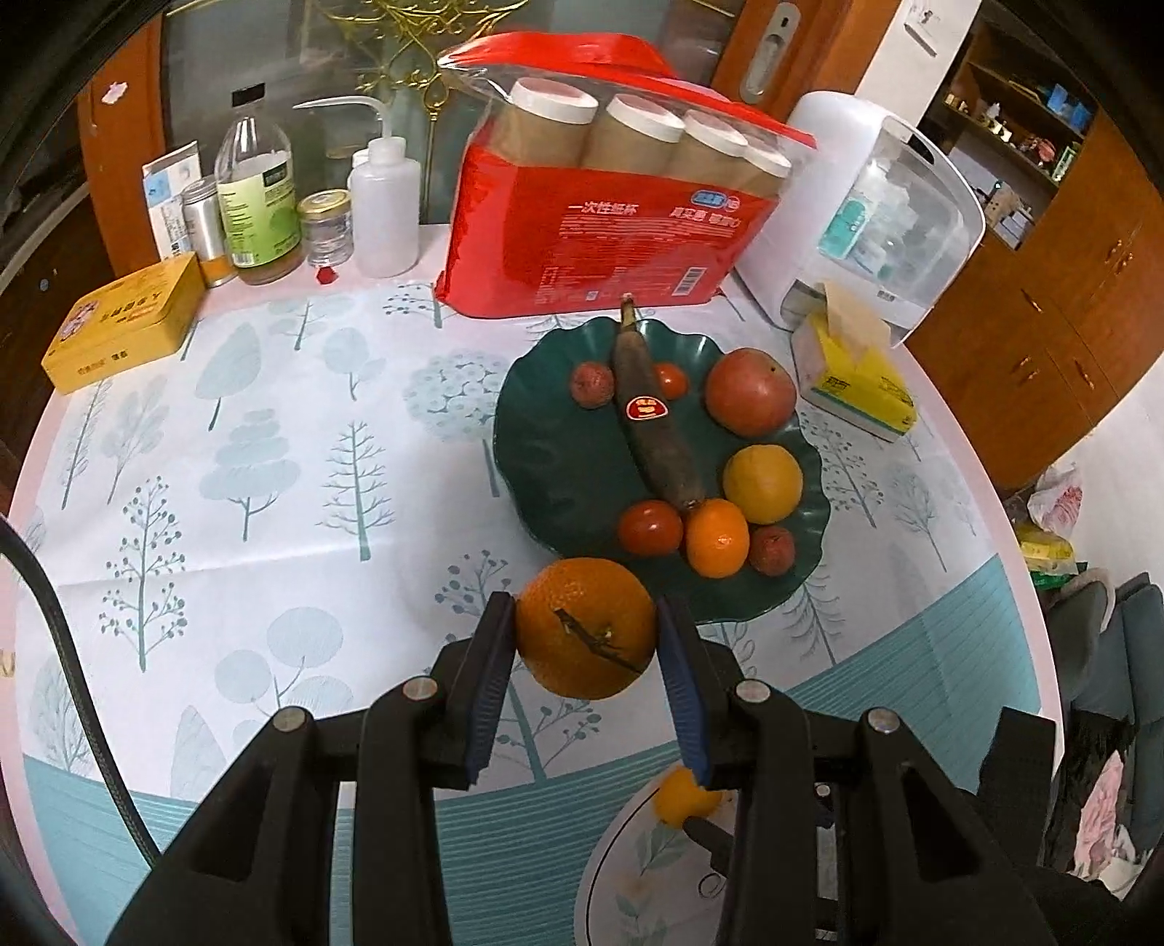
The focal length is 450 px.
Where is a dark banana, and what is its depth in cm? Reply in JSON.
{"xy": [653, 430], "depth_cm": 26.7}
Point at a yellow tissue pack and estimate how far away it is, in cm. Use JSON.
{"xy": [855, 379], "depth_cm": 35.5}
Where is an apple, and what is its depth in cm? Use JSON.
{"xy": [750, 394], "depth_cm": 29.4}
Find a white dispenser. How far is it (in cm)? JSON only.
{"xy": [881, 219], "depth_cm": 36.5}
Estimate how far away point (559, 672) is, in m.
0.11
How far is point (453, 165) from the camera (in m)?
0.39
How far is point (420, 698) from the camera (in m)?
0.07
